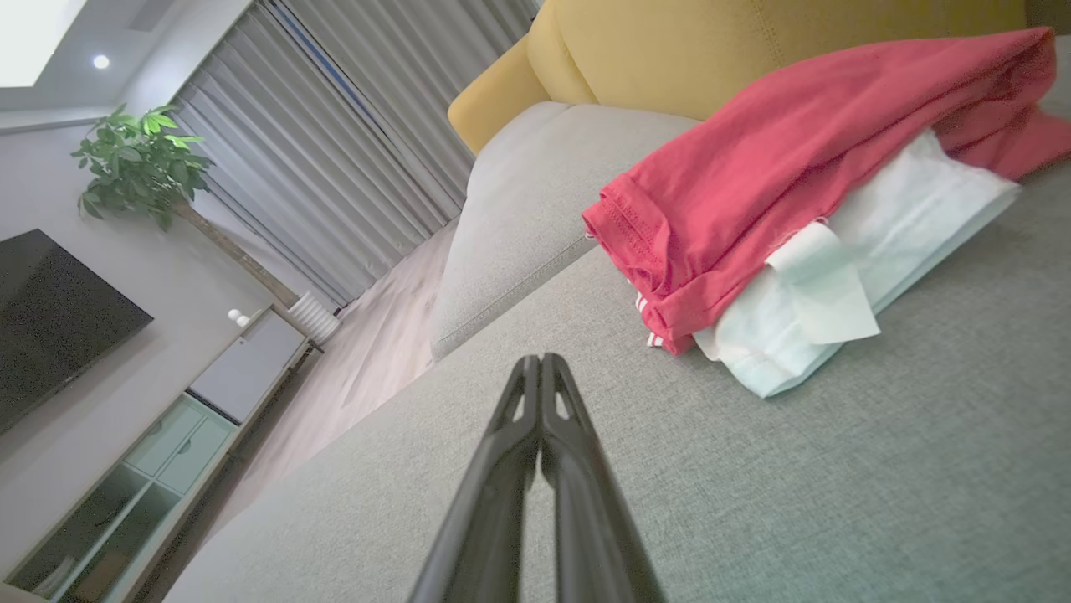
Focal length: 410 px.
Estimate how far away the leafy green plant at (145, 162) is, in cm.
257.4
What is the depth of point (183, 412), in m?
1.957
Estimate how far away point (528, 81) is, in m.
2.413
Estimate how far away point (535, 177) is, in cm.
82.1
